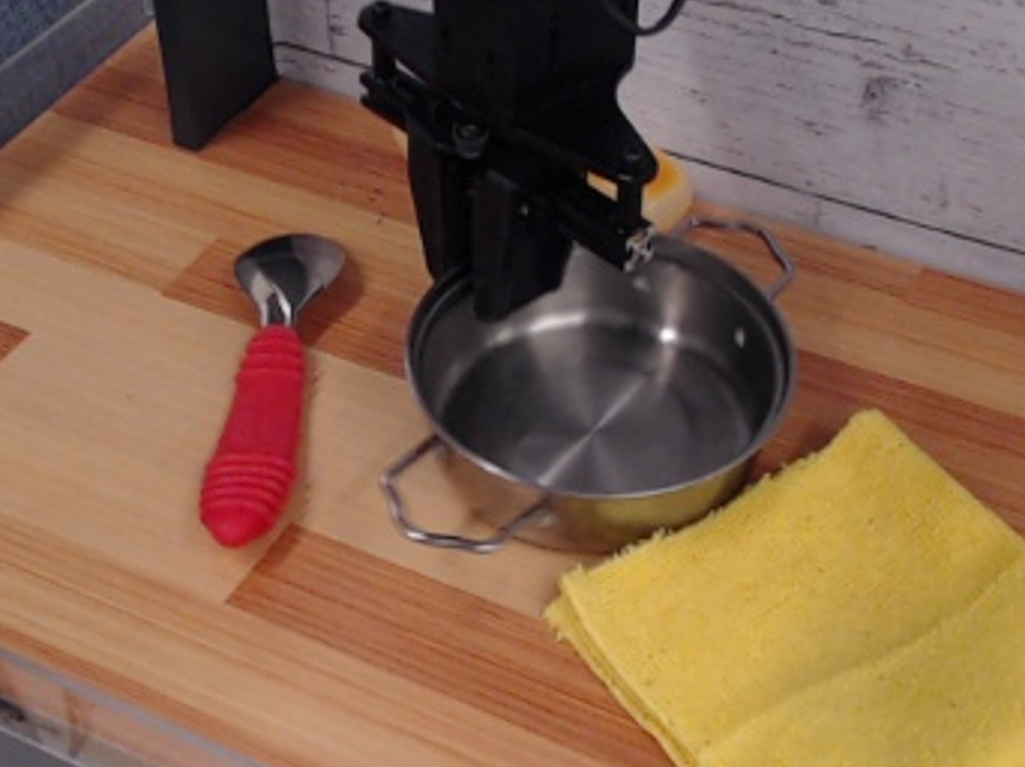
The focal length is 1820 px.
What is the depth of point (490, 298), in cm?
48.6
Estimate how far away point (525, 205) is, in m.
0.458
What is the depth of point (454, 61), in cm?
45.2
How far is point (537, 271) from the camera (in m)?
0.492
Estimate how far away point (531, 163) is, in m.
0.457
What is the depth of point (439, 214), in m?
0.486
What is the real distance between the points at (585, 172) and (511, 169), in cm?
2.2
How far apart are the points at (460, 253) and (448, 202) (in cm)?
1.9
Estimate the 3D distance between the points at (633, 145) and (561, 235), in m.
0.052
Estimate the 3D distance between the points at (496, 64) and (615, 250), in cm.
5.3
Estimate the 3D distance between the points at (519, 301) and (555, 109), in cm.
6.1
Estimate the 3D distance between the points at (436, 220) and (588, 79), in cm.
5.7
